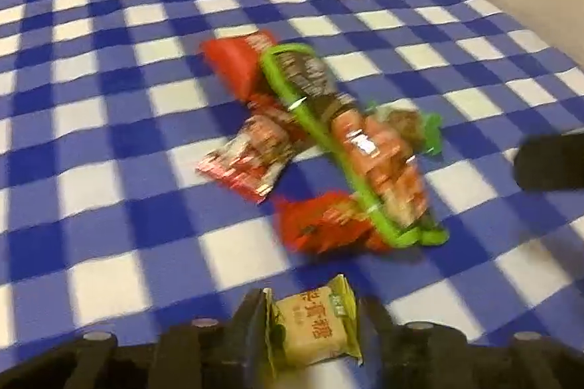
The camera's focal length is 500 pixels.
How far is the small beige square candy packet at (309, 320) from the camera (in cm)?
15.8
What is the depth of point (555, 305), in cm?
18.3
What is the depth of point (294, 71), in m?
0.220
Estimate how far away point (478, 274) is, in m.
0.193
